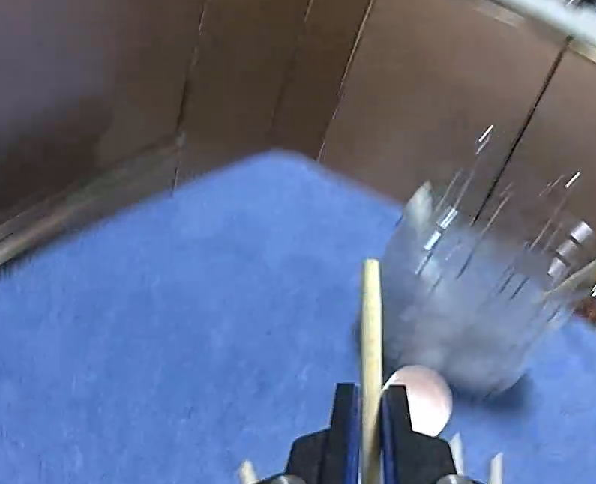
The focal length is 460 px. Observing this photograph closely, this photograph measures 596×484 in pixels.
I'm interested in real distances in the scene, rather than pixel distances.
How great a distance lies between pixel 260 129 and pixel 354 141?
0.395m

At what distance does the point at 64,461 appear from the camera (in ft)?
0.697

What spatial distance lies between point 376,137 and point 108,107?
0.799m

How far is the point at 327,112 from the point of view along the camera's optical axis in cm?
112.4

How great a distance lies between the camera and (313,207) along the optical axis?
0.483 meters

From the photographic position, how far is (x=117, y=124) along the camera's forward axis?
49.9 cm

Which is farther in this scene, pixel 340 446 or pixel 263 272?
pixel 263 272

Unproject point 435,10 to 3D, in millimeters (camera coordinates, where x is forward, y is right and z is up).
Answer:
(928, 295, 541)

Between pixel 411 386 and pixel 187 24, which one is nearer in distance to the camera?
pixel 411 386

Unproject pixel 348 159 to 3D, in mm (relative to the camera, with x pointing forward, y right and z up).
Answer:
(1212, 133, 222)

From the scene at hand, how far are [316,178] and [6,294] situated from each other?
0.361 meters

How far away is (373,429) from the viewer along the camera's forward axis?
0.364ft

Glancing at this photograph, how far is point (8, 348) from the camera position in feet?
0.844

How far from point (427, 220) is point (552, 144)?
2.745ft

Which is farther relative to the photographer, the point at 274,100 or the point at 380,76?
the point at 380,76

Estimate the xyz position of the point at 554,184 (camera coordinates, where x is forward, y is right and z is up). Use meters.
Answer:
(0.965, 0.602, 0.147)

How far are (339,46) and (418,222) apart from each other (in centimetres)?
79.5

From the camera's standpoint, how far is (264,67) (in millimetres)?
740

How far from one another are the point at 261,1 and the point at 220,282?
0.467 meters

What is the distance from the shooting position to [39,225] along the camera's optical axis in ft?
1.461

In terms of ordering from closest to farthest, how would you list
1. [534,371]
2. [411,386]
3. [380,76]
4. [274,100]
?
1. [411,386]
2. [534,371]
3. [274,100]
4. [380,76]

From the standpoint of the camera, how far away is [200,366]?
0.961 ft

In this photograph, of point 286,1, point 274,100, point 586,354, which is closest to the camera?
point 586,354
